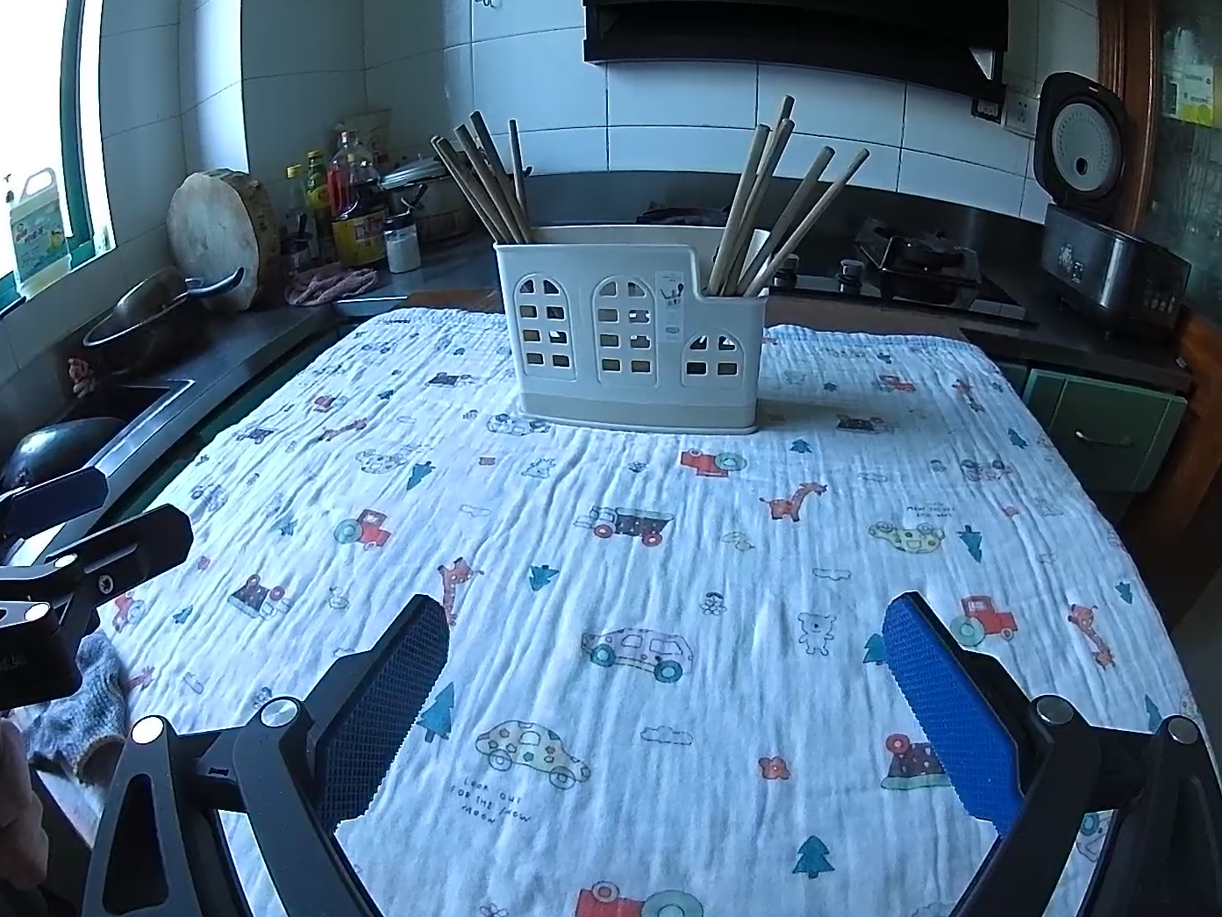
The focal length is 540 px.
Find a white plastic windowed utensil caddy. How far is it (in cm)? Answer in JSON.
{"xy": [621, 340], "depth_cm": 37.5}
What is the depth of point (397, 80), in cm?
100.2
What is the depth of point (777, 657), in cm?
24.2
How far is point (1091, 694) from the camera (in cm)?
19.7
